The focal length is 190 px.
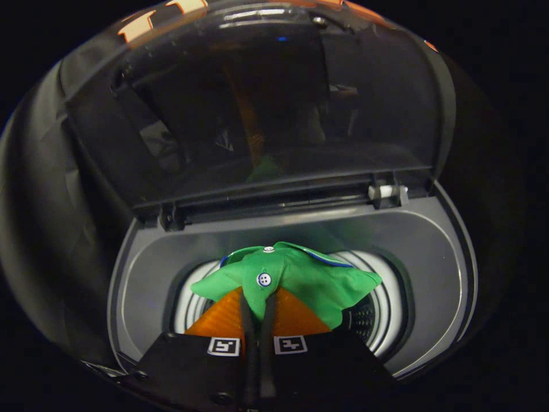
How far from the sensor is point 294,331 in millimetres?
77

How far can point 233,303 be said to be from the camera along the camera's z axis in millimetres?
107

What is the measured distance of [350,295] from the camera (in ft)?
0.398

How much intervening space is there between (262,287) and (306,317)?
0.132ft

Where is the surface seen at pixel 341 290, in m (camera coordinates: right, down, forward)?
(0.053, 0.073, 0.124)

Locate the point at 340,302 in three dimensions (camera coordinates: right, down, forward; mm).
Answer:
(53, 83, 120)

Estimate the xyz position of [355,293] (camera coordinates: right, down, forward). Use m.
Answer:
(0.065, 0.076, 0.121)

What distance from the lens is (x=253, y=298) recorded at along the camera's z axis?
0.111 metres

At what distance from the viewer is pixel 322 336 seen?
65mm

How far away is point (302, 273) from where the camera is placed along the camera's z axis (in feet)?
0.428

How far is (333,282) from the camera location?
0.418 feet

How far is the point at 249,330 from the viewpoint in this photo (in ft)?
0.259

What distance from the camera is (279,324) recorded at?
0.085 meters

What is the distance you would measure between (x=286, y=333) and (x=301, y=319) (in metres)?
0.017
